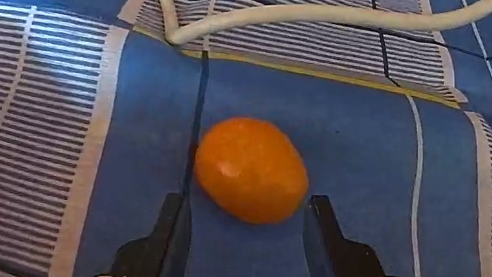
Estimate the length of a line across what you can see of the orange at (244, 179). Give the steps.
True size: about 3.3 cm
Edge pixels: (218, 207), (286, 134)
Apparent size = sqrt((286 - 218)^2 + (207 - 134)^2) = 100 px
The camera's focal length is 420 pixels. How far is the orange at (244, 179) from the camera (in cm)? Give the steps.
Distance = focal length * true size / apparent size = 420 * 3.3 / 100 = 13.9 cm
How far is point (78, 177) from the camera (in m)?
0.139
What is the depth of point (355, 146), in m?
0.165
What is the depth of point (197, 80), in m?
0.158
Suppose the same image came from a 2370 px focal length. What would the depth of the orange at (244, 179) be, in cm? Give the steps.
Distance = focal length * true size / apparent size = 2370 * 3.3 / 100 = 78.2 cm
